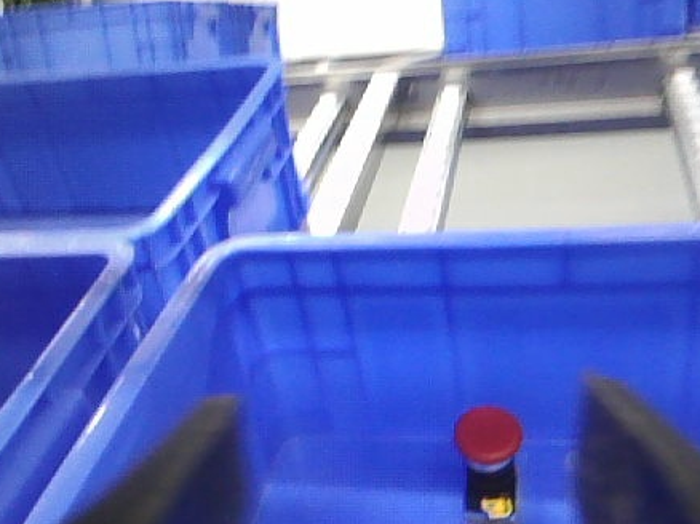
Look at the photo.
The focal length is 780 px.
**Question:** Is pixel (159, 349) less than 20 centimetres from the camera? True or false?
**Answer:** False

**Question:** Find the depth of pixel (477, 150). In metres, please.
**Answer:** Around 1.01 metres

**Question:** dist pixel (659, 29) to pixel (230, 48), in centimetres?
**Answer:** Around 91 centimetres

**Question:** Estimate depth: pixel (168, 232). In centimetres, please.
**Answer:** Around 53 centimetres

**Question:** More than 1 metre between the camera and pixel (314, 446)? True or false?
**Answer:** False

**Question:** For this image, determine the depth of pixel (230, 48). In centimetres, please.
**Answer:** Around 173 centimetres

